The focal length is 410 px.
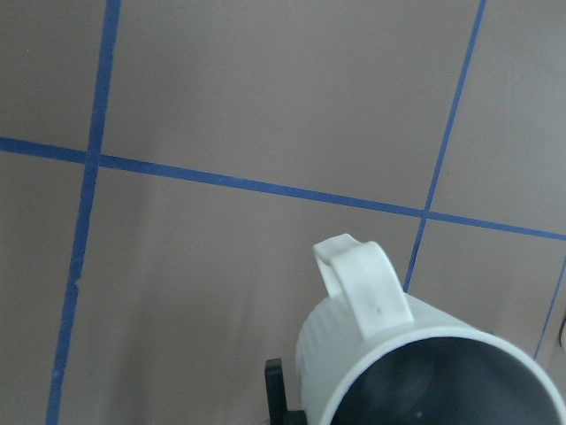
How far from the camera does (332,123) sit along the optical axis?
427 millimetres

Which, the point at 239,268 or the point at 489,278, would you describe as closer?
the point at 239,268

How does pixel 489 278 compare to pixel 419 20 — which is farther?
pixel 489 278

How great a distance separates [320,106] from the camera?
16.39 inches

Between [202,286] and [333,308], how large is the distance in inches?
8.21

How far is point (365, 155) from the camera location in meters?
0.460

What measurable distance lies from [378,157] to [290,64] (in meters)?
0.151

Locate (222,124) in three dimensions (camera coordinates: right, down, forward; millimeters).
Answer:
(-55, -81, 369)

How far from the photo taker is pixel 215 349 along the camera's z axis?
41.7cm

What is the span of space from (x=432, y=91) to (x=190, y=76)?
294 mm

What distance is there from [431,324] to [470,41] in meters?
0.444

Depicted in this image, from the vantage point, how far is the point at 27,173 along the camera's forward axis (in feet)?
0.997

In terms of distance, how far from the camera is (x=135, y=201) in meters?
0.347

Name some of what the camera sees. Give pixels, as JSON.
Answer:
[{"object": "cup", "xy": [390, 354]}]

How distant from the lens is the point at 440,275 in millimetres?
574

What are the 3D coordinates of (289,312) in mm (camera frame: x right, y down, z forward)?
(7, 107, 455)

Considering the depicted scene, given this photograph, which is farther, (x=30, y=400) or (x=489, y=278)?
(x=489, y=278)

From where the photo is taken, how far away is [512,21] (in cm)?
53.1
